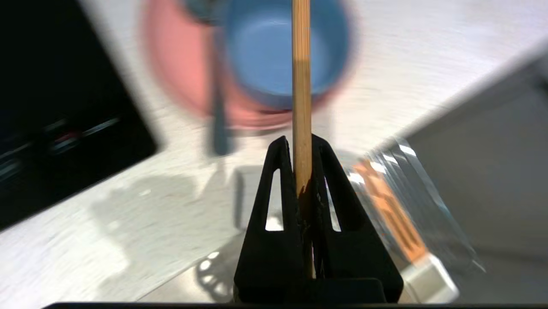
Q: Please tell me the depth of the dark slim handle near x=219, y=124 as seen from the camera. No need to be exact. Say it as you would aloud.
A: two hundred fifty-nine millimetres
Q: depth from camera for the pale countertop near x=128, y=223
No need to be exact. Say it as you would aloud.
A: two hundred thirty-five millimetres
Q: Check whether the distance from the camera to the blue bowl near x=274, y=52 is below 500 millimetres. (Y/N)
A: Y
